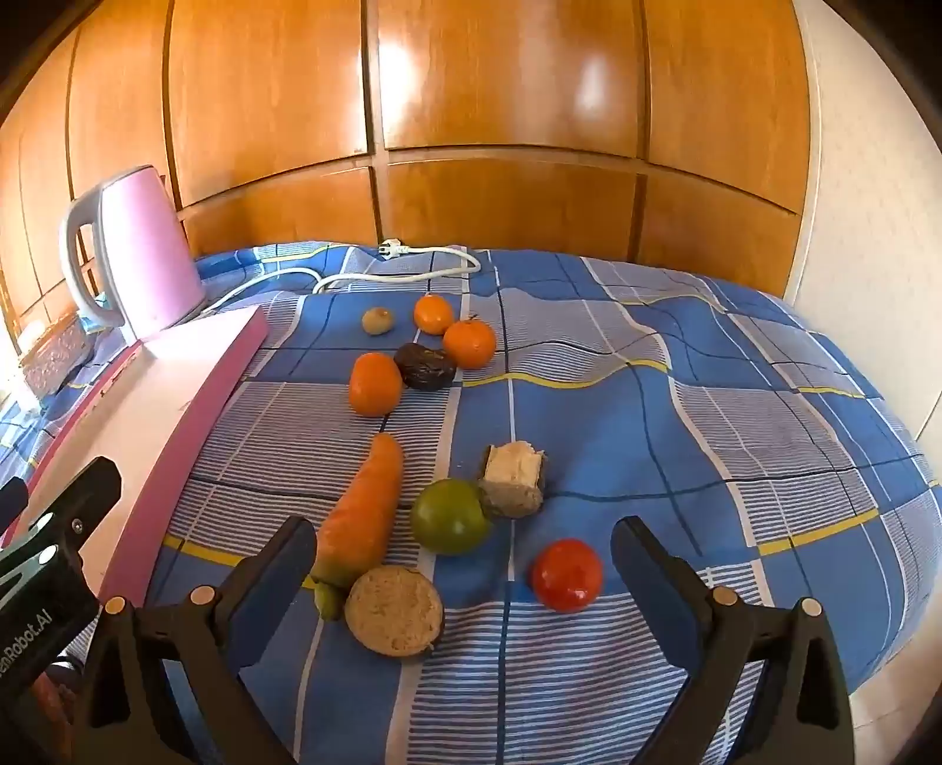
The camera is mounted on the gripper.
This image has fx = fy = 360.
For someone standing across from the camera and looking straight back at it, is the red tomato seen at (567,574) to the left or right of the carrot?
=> left
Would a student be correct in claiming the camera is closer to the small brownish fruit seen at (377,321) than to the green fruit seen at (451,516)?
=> no
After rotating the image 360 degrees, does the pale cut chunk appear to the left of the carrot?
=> no
